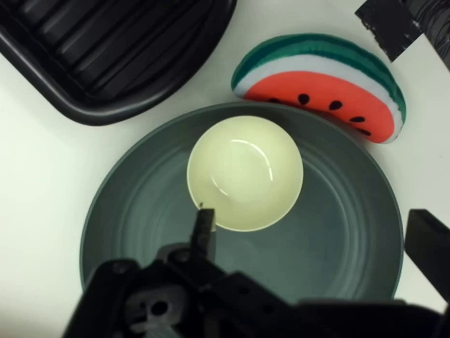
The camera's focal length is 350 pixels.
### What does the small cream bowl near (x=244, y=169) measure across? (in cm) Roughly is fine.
9

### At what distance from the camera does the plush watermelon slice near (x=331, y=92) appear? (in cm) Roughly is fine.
24

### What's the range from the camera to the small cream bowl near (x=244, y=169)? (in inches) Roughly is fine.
11

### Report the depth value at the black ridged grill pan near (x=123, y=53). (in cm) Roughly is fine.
26

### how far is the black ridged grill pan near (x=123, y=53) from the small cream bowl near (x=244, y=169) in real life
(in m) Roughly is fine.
0.12

